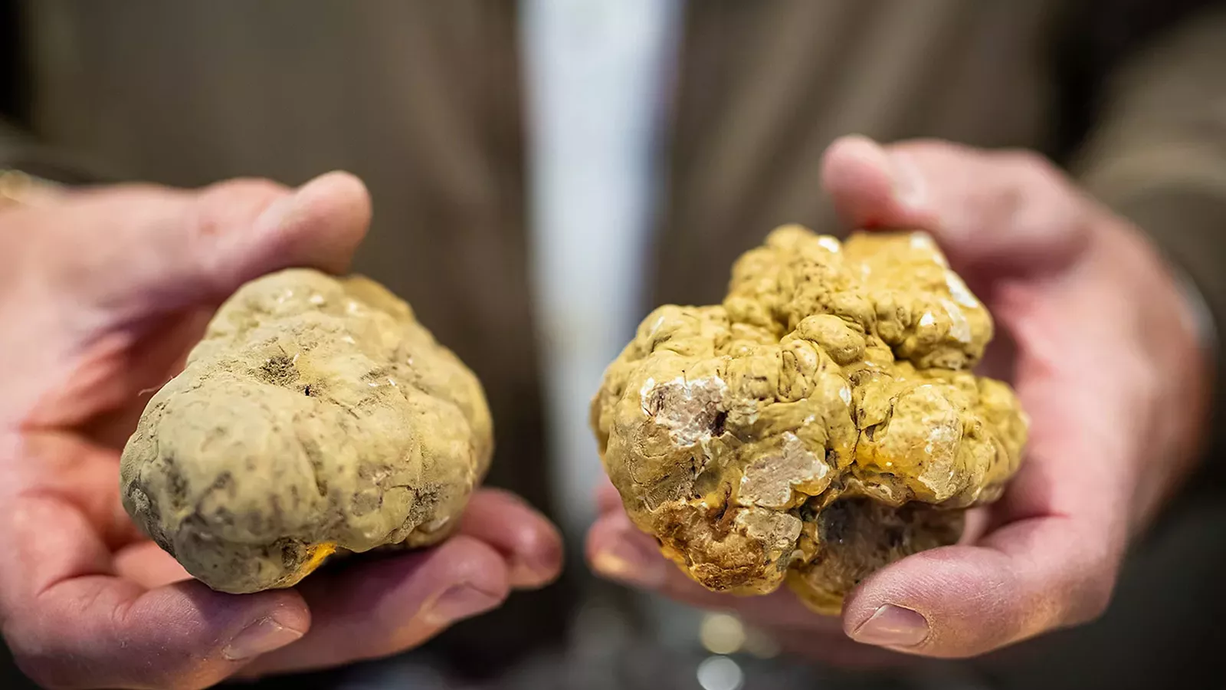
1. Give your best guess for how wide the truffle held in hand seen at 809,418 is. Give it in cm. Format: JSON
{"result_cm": 8.3}
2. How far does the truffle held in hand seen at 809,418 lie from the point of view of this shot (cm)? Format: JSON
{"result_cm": 19.6}
